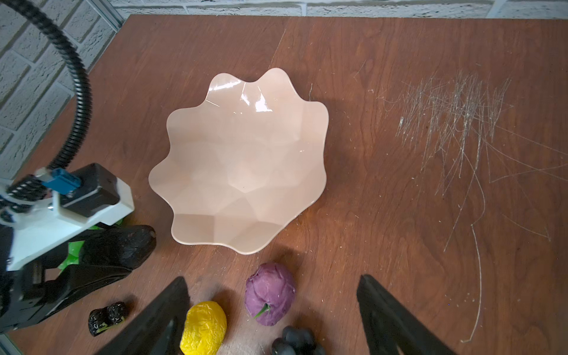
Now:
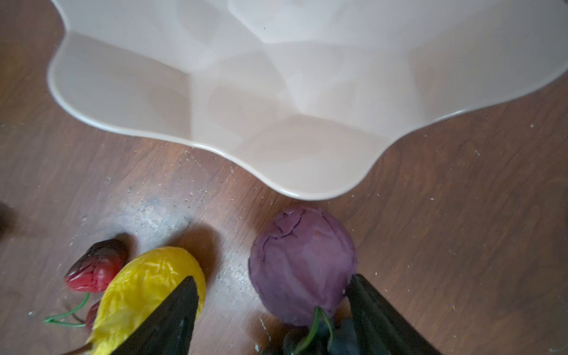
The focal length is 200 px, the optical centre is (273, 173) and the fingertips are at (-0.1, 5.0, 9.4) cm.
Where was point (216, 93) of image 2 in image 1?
[223, 220]
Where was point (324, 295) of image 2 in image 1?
[268, 297]
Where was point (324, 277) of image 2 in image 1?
[268, 289]
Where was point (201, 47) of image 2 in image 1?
[218, 203]
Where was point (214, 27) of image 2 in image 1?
[224, 193]
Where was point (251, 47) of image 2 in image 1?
[238, 197]
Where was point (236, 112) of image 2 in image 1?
[230, 226]
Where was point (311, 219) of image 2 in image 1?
[265, 266]
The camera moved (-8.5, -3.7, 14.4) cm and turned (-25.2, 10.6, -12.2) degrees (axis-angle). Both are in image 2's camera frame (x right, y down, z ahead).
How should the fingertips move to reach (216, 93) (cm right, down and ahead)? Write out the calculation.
Same point in image 1: (223, 220)
Lens distortion: small
Corrected for the turn = (223, 220) rotated by (25.2, -10.6, 12.2) degrees = (181, 114)
Parallax in x = 181 - 216 = -35 px
Pixels from centre = 181 - 273 = -92 px
Depth = (focal length · move right - pixels from centre · move ahead) / parallax = (200 · (-8.5) - (-92) · 14.4) / (-35) = (-1700 - (-1324.8)) / (-35) = -375.2 / (-35) = 10.7 cm
Right of the camera ≈ -3.0 cm
Down from the camera ≈ -4.0 cm
From the fingertips = (right, down, depth) - fingertips = (-3.0, -4.0, 10.7) - (-0.1, 5.0, 9.4) = (-2.9, -9.0, 1.3) cm
Between the fingers? no
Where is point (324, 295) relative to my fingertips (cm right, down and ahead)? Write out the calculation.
Same point in image 1: (268, 297)
Lens distortion: small
Corrected for the turn = (268, 297) rotated by (25.2, -10.6, 12.2) degrees = (219, 191)
Parallax in x = 219 - 324 = -105 px
Pixels from centre = 219 - 273 = -54 px
Depth = (focal length · move right - pixels from centre · move ahead) / parallax = (200 · (-8.5) - (-54) · 14.4) / (-105) = (-1700 - (-777.6)) / (-105) = -922.4 / (-105) = 8.8 cm
Right of the camera ≈ 2.3 cm
Down from the camera ≈ 5.0 cm
From the fingertips = (right, down, depth) - fingertips = (2.3, 5.0, 8.8) - (-0.1, 5.0, 9.4) = (2.4, 0.0, -0.6) cm
Between the fingers? maybe
